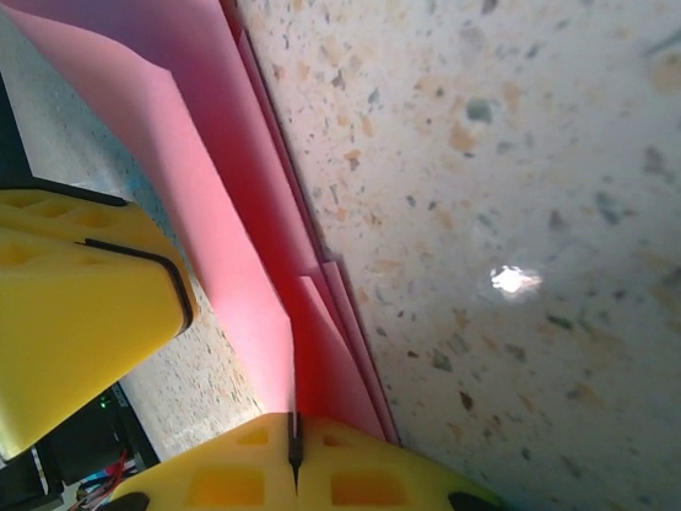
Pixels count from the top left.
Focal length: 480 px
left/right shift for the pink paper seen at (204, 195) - left 0.7 inches
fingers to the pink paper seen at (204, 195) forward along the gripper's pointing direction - 0.9 inches
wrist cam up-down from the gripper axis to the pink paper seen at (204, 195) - up 1.6 inches
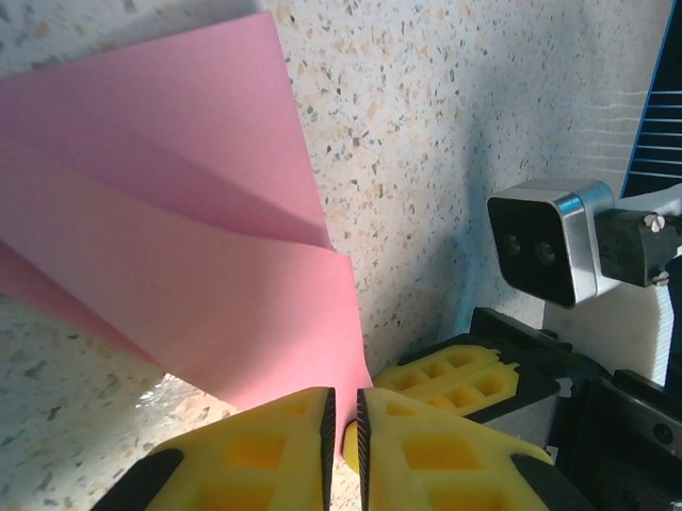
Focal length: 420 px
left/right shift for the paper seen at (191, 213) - left 1.3 inches
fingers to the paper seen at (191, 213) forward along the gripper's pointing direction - 0.6 inches
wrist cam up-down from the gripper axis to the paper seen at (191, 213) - up 1.6 inches
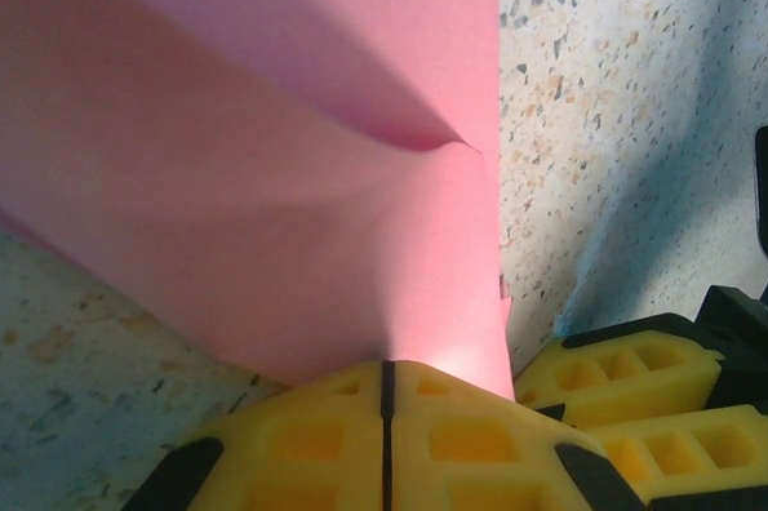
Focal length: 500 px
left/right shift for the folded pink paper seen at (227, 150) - left 0.7 inches
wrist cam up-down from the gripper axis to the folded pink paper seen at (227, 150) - up 2.1 inches
